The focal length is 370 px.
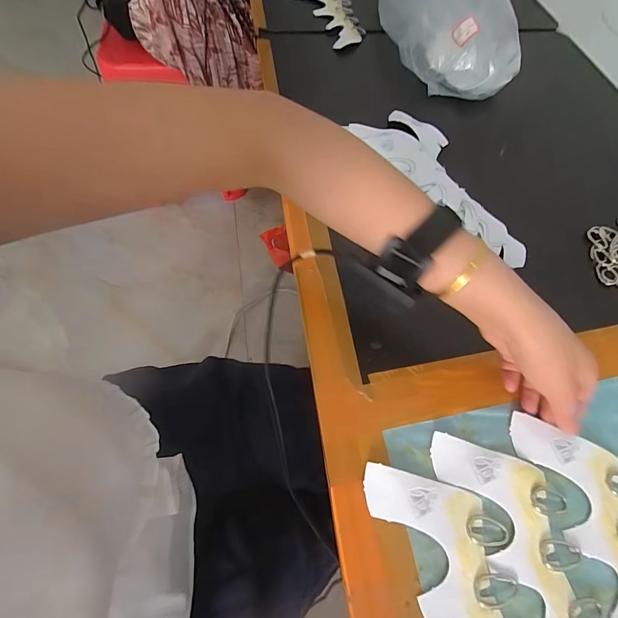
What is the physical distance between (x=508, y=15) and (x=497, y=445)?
0.593 metres

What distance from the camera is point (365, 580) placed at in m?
0.280

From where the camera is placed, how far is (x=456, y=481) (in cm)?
30.7

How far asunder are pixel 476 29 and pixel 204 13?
0.709 meters

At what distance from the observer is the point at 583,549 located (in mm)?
288

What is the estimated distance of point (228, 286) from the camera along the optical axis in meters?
1.218

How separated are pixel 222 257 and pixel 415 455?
106.5 centimetres

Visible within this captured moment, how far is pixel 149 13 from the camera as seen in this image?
0.837 meters

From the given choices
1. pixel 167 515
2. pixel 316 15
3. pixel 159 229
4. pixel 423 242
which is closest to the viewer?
pixel 423 242

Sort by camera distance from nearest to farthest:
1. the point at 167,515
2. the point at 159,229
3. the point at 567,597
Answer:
the point at 567,597 → the point at 167,515 → the point at 159,229

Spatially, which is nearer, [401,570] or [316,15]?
[401,570]

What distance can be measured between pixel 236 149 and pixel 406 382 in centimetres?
24.8

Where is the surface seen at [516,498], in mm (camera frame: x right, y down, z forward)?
(170, 153, 300)

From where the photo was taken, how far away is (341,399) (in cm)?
33.3

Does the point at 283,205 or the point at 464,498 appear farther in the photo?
the point at 283,205

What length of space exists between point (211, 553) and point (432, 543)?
237 mm

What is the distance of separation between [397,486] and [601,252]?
368 mm

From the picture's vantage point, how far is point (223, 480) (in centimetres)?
42.5

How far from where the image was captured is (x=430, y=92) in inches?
21.18

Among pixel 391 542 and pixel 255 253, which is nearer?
pixel 391 542

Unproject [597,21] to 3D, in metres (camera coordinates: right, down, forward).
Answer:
(0.663, -0.662, 0.761)

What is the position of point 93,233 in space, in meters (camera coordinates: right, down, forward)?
(-0.677, -0.246, 1.191)

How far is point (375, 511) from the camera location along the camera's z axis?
0.298 metres
